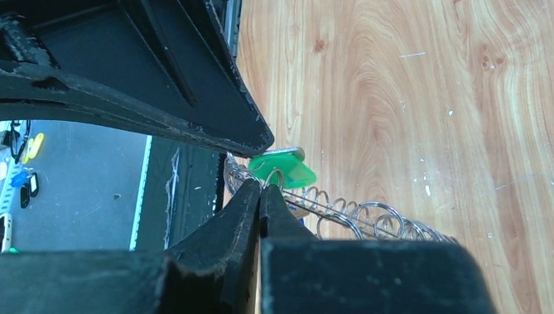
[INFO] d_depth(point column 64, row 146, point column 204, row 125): 468 millimeters.
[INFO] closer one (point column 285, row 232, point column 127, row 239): Point column 285, row 232.
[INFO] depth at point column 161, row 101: 124 millimeters.
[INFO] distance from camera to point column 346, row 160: 338 millimeters.
